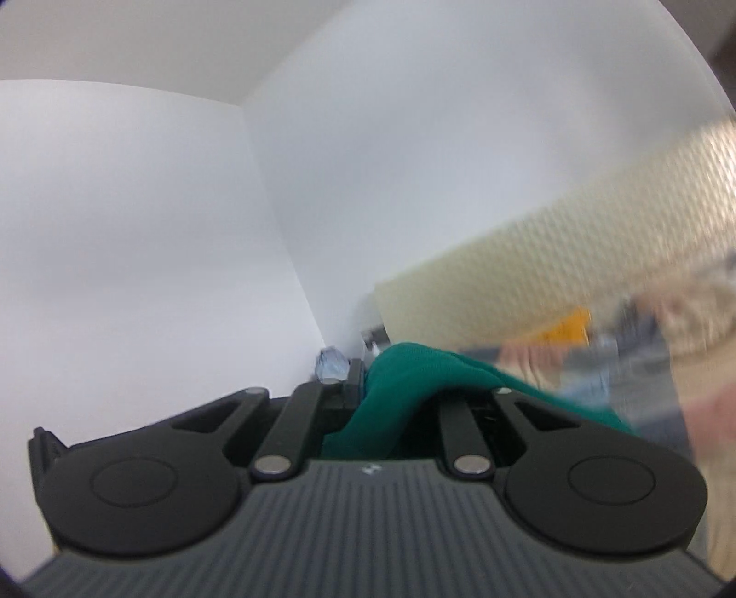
distance camera to the spot at pixel column 273, row 252:
2.08 metres.
farther item, the spot at pixel column 476, row 454 vs the spot at pixel column 469, row 204:
The spot at pixel column 469, row 204.
the spot at pixel column 316, row 74 depth from viewpoint:
2.02 metres.
the spot at pixel column 227, row 292 camera depth:
1.69 metres.
sensor-to-spot at pixel column 275, row 300 distance:
1.97 metres.
camera-to-spot at pixel column 409, row 332 distance:
1.66 metres.
